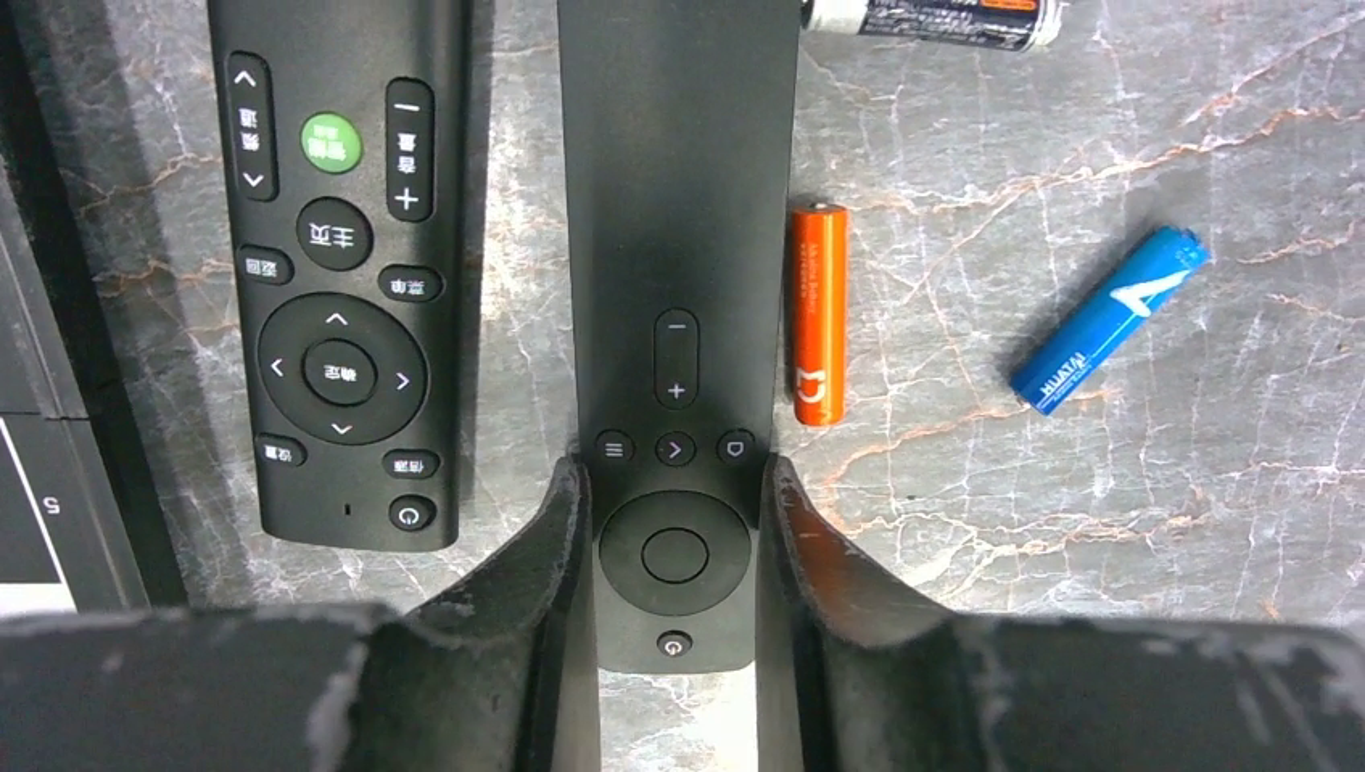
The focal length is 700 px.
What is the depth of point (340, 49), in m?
0.106
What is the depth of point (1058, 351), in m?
0.139
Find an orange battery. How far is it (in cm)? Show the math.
Pixel: (818, 314)
Edge pixels: (815, 427), (820, 205)
Span in the image = sqrt((820 - 815)^2 + (427 - 205)^2) = 222 px
Actual span ≈ 4.3 cm
Distance = focal length * actual span / span in the image = 700 * 4.3 / 222 = 13.6 cm
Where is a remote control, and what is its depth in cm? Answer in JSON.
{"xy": [676, 209], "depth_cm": 11.6}
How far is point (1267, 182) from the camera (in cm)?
13.5
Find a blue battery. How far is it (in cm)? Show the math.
Pixel: (1111, 319)
Edge pixels: (1088, 296), (1129, 337)
Span in the image = sqrt((1129 - 1088)^2 + (337 - 296)^2) = 58 px
Actual span ≈ 1.1 cm
Distance = focal length * actual span / span in the image = 700 * 1.1 / 58 = 13.3 cm
